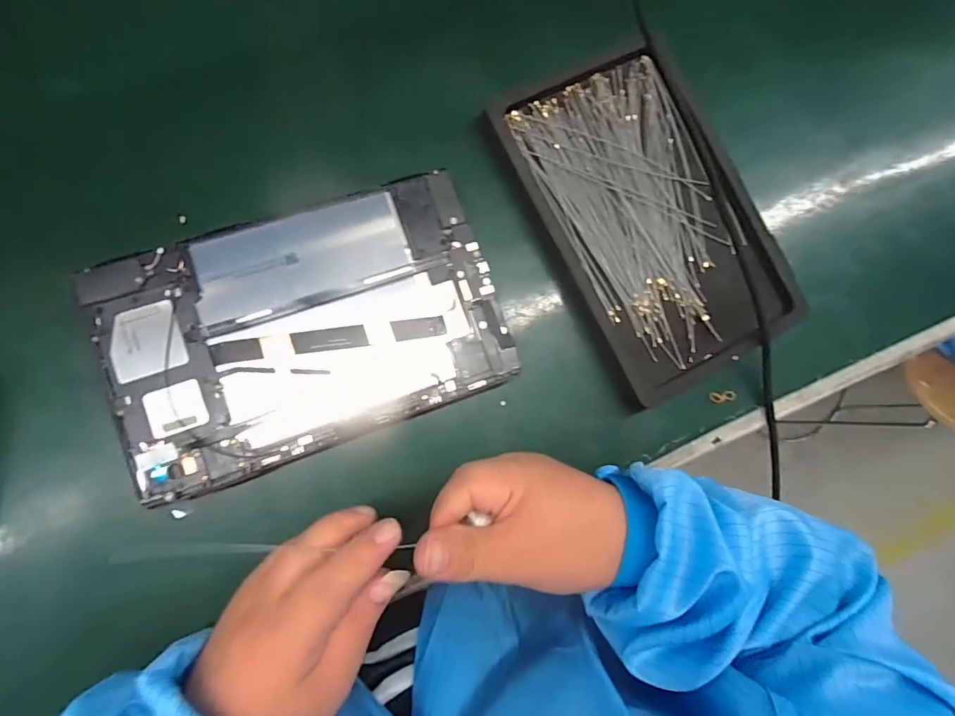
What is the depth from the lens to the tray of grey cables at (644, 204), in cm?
34.5
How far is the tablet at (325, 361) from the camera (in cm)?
30.3
